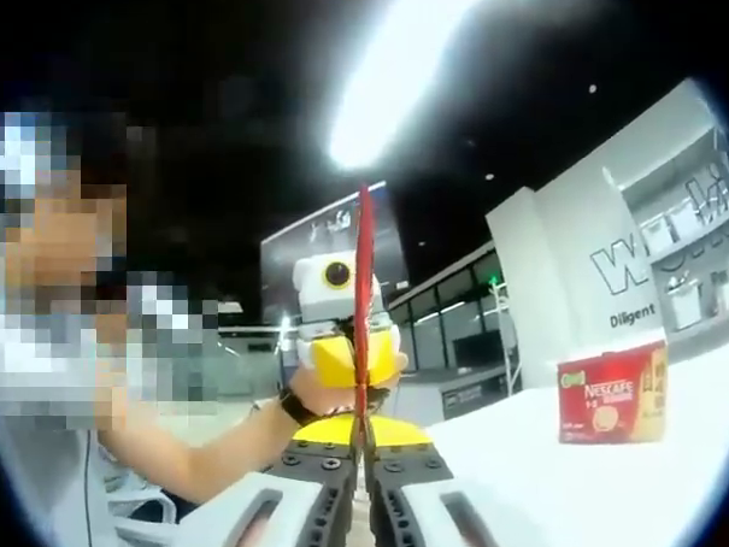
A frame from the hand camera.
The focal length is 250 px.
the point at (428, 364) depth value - 4.74 m
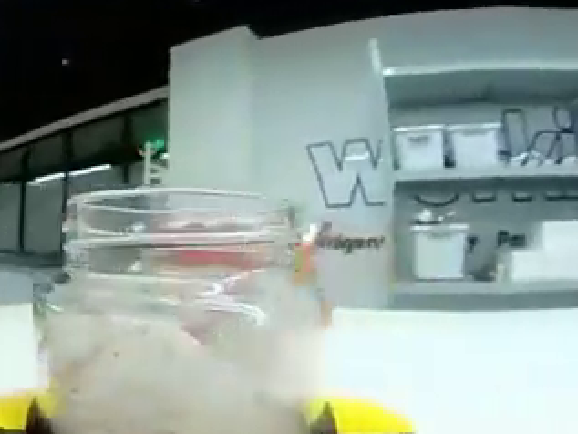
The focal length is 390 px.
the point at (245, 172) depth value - 2.69 m
